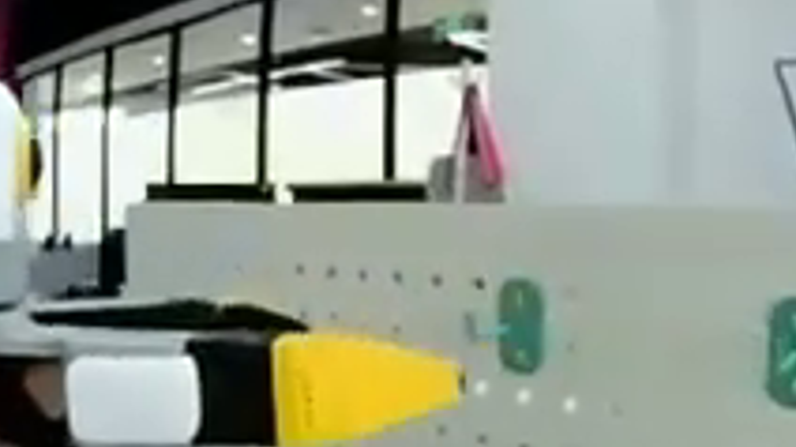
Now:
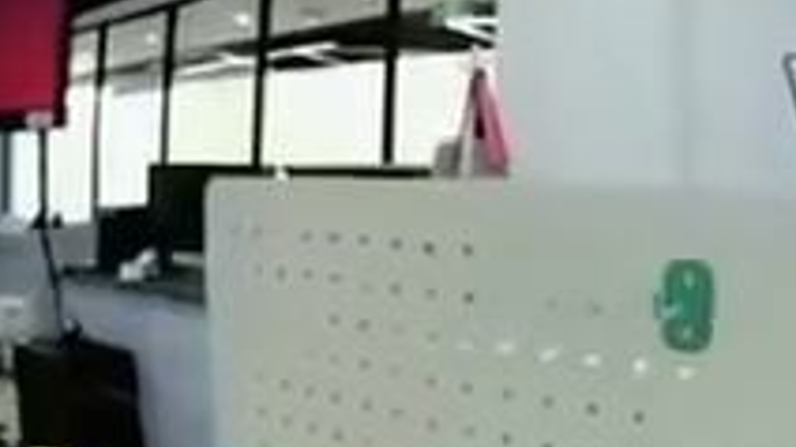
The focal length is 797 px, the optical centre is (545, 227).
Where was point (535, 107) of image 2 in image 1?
[527, 121]
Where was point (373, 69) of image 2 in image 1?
[374, 86]
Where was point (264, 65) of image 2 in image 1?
[267, 84]
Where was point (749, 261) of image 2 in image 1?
[574, 281]
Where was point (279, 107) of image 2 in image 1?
[282, 125]
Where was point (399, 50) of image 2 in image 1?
[398, 67]
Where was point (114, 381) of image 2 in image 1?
hidden
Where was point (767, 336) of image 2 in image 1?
[596, 359]
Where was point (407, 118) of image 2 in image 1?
[407, 135]
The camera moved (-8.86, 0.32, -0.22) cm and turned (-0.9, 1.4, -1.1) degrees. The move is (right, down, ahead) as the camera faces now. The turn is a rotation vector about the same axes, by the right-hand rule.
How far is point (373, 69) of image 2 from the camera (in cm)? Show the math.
Same point in image 1: (374, 86)
Lens distortion: small
With the camera's turn undone = (374, 86) rotated by (0.9, -1.4, 1.1) degrees = (356, 69)
Shift in x = 356 - 373 = -17 px
Pixels from centre = 356 - 545 = -189 px
Depth = (focal length × move right - pixels from centre × move ahead) / shift = (797 × (-8.86) - (-189) × (-0.22)) / (-17) = (-7061.42 - 41.58) / (-17) = -7103 / (-17) = 417.8 cm
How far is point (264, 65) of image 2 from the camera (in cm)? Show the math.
Same point in image 1: (267, 84)
Lens distortion: too large to triangulate
Estimated depth ≈ 462.9 cm
